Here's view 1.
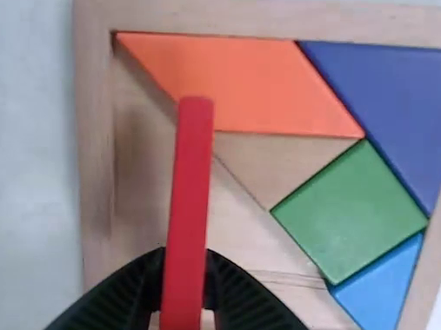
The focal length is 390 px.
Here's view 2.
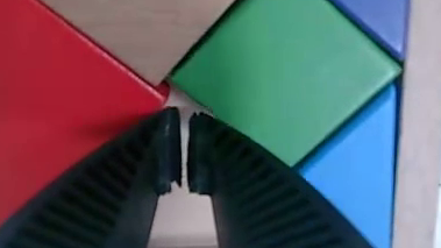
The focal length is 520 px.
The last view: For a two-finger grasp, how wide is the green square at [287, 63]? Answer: about 0.035 m
